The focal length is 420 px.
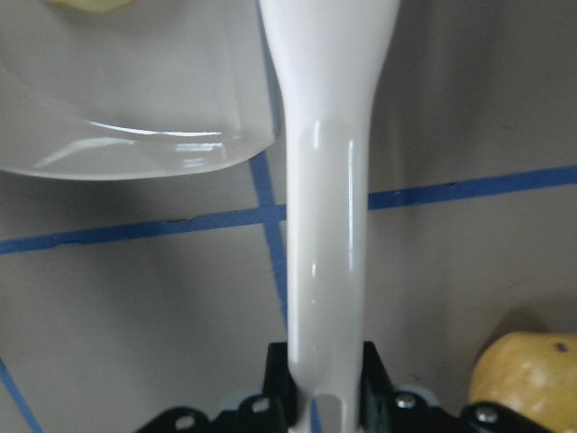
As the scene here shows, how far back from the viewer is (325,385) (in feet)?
0.42

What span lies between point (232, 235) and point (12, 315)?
0.604ft

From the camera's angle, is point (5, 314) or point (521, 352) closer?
point (521, 352)

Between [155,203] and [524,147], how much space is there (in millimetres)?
199

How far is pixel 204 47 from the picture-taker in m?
0.20

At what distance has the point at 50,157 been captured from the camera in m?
0.24

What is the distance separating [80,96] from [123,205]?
0.211 ft

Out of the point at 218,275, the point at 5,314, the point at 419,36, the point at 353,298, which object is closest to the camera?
the point at 353,298

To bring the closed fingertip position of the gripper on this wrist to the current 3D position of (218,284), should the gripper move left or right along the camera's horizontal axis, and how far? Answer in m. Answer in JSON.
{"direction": "left", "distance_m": 0.057}

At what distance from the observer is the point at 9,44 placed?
8.53 inches

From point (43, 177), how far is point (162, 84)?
3.87 inches

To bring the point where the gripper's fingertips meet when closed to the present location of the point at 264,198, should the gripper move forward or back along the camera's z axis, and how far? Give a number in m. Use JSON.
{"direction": "forward", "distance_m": 0.074}

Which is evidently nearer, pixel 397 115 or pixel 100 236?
pixel 397 115

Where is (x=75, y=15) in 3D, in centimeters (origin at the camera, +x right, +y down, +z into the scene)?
(-10.6, -10.0, 20.5)

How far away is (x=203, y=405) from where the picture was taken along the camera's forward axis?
1.022 feet

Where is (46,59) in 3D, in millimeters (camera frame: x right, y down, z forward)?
(-127, -83, 217)

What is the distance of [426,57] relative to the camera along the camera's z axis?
7.58 inches

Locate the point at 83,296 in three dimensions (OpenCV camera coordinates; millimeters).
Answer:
(-139, 53, 283)

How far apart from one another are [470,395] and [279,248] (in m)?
0.15

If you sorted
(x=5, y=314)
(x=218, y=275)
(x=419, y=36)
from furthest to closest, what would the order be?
1. (x=5, y=314)
2. (x=218, y=275)
3. (x=419, y=36)

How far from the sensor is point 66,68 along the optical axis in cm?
21.5

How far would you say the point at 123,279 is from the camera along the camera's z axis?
0.892 ft

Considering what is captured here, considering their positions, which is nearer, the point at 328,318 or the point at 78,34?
the point at 328,318

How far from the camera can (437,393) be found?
0.28m

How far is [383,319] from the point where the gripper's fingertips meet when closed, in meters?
0.11

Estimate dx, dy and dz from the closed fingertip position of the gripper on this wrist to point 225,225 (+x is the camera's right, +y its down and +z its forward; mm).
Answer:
(-49, -54, 84)

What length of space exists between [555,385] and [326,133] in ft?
0.60
